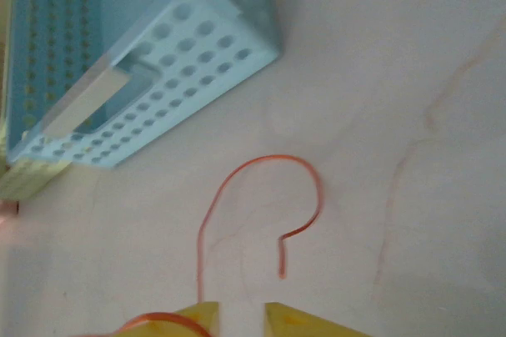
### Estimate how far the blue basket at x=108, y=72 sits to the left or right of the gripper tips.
6.7 cm to the left

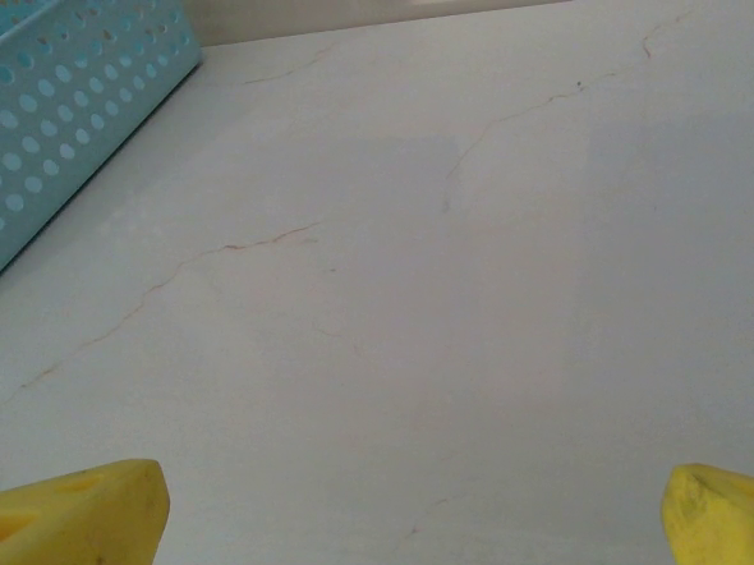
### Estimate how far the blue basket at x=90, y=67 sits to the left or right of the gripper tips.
19.4 cm to the left

